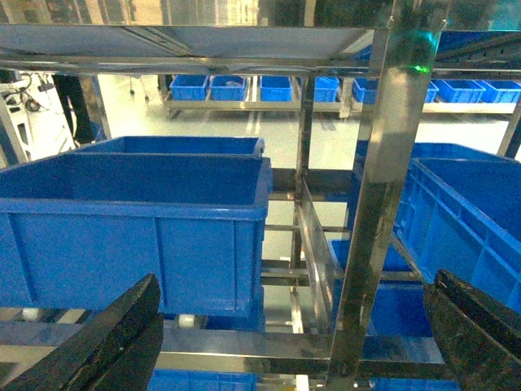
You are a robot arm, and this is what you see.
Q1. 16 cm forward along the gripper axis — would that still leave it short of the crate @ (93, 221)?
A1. Yes.

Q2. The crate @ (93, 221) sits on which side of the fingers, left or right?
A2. Left, that's it.

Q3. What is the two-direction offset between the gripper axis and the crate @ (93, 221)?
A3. It's 23.2 cm to the left and 16.5 cm down.

